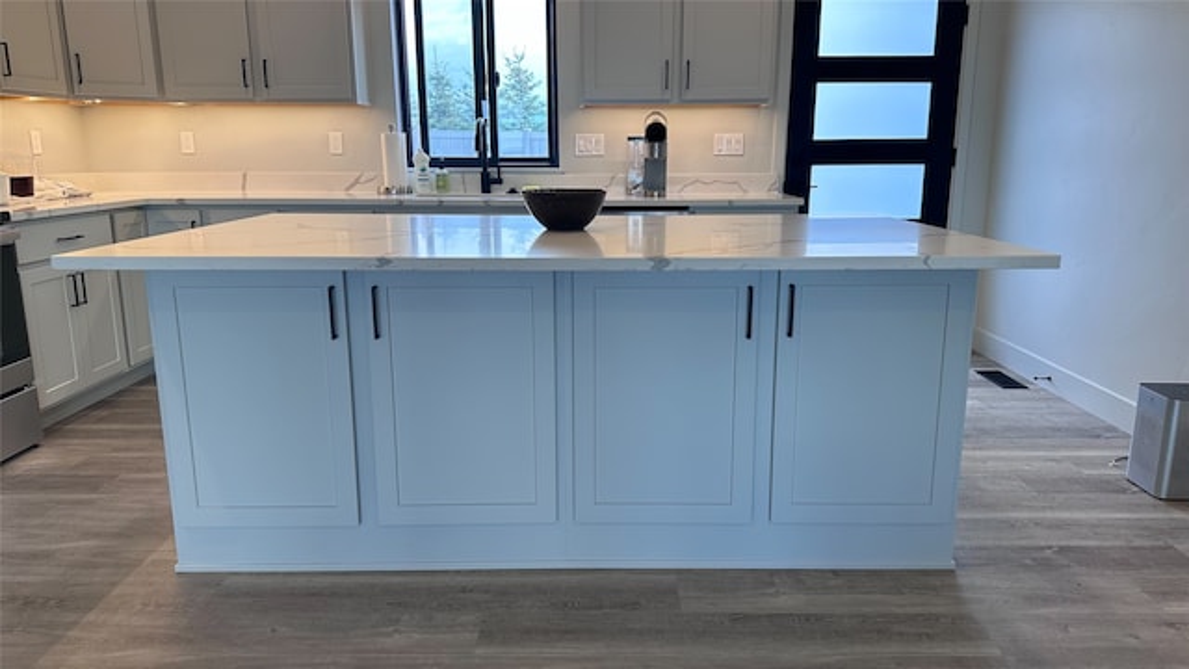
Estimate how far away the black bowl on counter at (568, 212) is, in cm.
236.3
